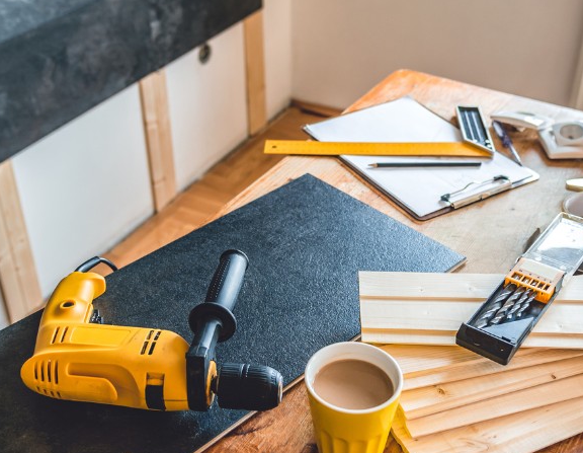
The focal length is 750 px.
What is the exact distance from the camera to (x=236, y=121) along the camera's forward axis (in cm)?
295

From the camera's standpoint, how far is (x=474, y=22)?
2654 mm

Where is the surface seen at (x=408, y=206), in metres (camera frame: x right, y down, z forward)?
(0.20, -0.03, 1.28)

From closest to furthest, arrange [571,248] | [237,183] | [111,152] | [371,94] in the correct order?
[571,248] → [371,94] → [111,152] → [237,183]

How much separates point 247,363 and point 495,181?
0.62 m

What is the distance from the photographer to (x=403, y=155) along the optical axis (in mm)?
1419

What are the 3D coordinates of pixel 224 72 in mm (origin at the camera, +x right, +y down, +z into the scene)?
(-251, -574, 2771)

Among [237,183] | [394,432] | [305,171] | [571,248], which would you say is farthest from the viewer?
[237,183]

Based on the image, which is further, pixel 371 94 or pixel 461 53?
pixel 461 53

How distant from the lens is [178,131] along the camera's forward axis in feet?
8.62

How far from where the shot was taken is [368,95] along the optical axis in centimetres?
166

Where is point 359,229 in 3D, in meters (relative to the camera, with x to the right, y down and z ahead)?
(0.11, 0.00, 1.21)

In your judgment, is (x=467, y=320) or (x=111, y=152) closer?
(x=467, y=320)

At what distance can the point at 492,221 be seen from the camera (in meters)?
1.25

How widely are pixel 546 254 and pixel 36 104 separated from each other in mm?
1404

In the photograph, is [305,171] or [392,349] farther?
[305,171]

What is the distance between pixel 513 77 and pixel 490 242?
1670 mm

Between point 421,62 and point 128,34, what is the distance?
1.18m

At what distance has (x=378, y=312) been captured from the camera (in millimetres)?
1000

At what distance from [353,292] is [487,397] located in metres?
0.25

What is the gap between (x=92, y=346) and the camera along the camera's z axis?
868 millimetres

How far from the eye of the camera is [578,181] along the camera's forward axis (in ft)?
4.36

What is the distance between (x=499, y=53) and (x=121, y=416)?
2187 mm
